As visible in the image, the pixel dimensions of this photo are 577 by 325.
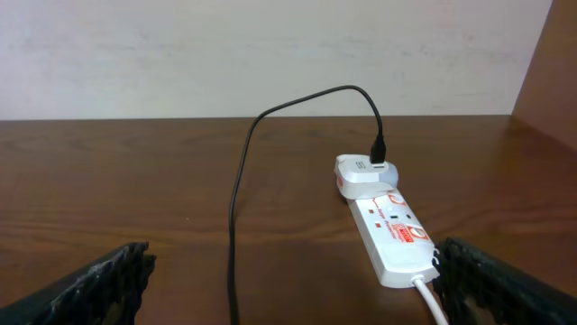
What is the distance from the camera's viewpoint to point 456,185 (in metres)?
0.420

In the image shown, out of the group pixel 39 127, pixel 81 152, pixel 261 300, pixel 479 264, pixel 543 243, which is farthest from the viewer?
pixel 39 127

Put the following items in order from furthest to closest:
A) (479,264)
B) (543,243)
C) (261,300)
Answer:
(543,243), (261,300), (479,264)

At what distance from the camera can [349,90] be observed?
0.612 m

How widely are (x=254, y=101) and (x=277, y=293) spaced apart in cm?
42.0

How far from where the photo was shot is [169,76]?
566 millimetres

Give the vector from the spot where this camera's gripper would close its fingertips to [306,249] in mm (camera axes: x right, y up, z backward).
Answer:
(22, -61, -222)

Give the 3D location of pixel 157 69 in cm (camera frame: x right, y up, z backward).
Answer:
(-24.6, 17.5, -55.7)

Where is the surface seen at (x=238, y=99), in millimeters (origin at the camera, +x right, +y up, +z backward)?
(-97, 125, -601)

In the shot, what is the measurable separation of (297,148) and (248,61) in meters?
0.202

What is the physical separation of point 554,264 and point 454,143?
0.890 feet

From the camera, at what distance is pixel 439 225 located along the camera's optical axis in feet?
1.144

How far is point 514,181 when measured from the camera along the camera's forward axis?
43.0 centimetres

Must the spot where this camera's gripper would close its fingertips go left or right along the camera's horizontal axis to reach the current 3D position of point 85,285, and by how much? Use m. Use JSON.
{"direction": "left", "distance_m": 0.048}

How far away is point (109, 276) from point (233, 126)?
523 mm

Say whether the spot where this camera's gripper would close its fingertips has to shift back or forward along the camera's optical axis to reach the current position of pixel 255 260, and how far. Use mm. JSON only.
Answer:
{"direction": "forward", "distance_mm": 209}

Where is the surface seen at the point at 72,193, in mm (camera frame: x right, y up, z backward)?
(-294, -45, -400)

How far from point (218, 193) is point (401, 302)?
0.834 ft

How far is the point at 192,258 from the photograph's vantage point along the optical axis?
0.306 m

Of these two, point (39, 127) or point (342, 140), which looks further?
point (39, 127)

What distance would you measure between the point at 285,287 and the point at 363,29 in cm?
48.5

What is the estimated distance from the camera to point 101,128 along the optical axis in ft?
1.892

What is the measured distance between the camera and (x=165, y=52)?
544 mm

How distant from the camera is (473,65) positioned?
1.984ft

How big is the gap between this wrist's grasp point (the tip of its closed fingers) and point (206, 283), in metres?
0.218

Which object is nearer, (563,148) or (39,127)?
(563,148)

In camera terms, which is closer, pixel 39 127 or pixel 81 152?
pixel 81 152
